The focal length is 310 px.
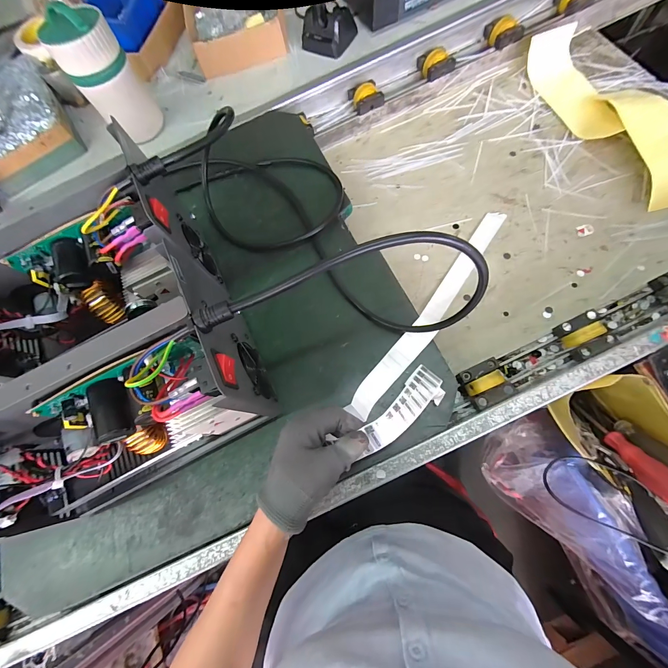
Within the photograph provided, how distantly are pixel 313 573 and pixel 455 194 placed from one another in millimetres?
625

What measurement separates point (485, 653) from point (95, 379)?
359mm

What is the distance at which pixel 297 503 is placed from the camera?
0.258 m

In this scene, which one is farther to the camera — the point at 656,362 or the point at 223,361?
the point at 656,362

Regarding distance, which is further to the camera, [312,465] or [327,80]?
[327,80]

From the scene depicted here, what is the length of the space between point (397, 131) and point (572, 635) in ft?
4.415

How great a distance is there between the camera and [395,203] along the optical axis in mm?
565

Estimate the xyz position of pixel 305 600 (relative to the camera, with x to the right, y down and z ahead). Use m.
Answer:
(-0.034, 0.309, 0.346)

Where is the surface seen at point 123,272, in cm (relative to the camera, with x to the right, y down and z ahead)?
(-24.2, -7.0, 34.7)

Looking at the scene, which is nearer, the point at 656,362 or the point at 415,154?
the point at 656,362

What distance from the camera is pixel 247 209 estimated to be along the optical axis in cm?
48.1

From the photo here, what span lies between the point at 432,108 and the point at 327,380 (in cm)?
59.8

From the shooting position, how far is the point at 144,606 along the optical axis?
0.460 m

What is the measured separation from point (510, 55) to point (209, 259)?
0.711 m

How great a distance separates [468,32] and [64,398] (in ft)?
2.881

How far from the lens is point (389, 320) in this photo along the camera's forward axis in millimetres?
395

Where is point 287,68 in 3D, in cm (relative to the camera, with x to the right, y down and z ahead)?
(-9.3, -51.6, 60.5)

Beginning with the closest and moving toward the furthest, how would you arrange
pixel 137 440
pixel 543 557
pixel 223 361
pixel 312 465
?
pixel 223 361 → pixel 312 465 → pixel 137 440 → pixel 543 557

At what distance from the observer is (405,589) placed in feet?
0.982

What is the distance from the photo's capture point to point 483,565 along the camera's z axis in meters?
0.349

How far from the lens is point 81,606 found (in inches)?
13.47

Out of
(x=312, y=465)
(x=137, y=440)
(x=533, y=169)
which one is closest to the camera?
(x=312, y=465)

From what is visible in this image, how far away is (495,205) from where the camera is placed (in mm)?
540
